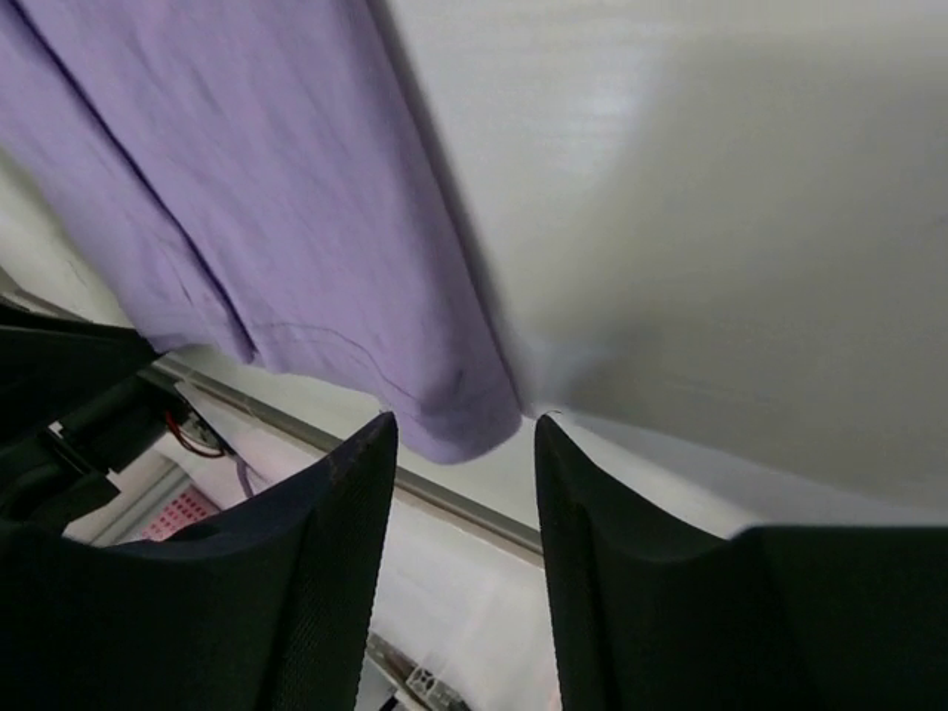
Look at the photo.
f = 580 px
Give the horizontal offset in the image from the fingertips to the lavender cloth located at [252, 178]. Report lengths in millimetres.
59 millimetres to the left

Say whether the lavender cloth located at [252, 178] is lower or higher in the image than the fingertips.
higher

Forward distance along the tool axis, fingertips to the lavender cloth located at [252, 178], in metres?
0.057 metres

